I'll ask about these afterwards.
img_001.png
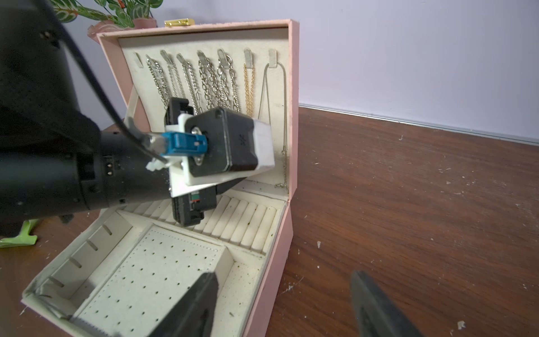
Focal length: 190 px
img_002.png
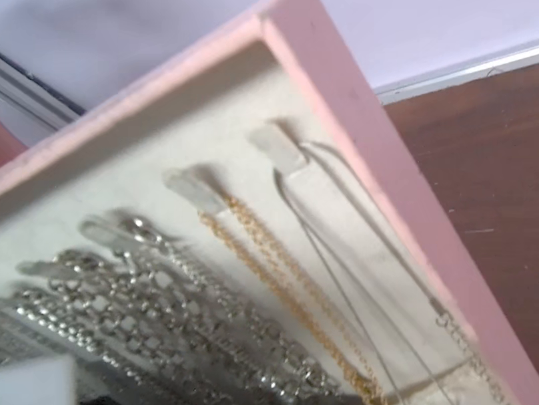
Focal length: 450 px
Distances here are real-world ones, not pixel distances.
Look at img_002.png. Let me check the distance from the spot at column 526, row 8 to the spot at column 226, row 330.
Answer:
Around 375mm.
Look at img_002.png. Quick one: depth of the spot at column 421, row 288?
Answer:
Estimated at 124mm.
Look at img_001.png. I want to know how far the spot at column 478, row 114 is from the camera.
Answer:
Roughly 398mm from the viewpoint.
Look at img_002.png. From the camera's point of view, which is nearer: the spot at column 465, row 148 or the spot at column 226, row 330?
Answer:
The nearer one is the spot at column 226, row 330.
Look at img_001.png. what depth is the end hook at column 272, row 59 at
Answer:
Somewhere near 174mm.
